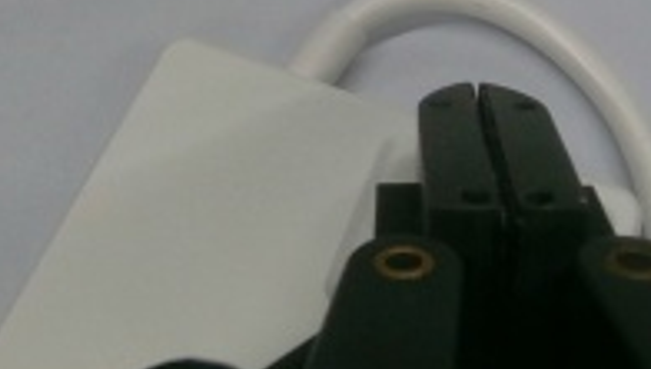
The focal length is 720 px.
Input: How far is the block @ x=197, y=221 from me, looking through this camera, in inches?
Output: 4.6
Input: If I'm looking through this camera, how far away is the point at x=509, y=347, in inches?
Output: 3.2
Input: Is the point at x=244, y=184 at a shallower depth than the point at x=363, y=24? (Y/N)
Output: Y.
Input: Between the point at x=479, y=221 and the point at x=649, y=147, which is nearer the lens?
Output: point at x=479, y=221
Input: Roughly how far is the point at x=244, y=184 from the block @ x=197, y=221 in the actual scene, in inches?
Output: 0.4
Input: If I'm looking through this camera, how far away is the point at x=197, y=1, in inches?
Output: 6.3
Input: What is the depth value of the point at x=81, y=157, in inches?
Output: 5.9
